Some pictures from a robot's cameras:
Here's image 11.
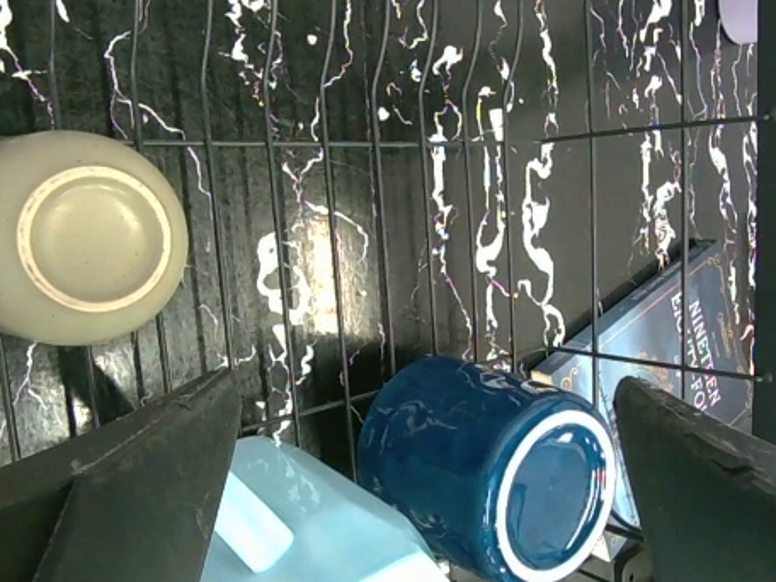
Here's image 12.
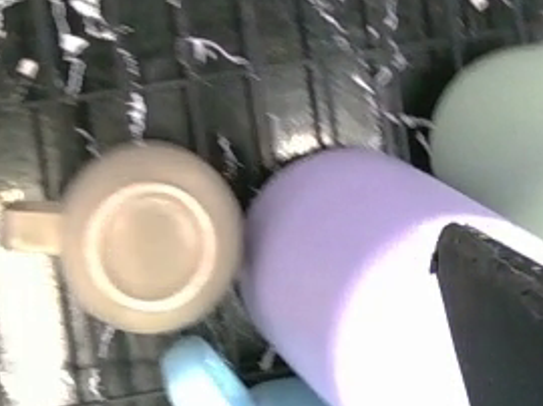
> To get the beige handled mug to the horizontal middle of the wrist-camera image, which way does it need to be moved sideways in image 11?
right
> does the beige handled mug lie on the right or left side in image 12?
left
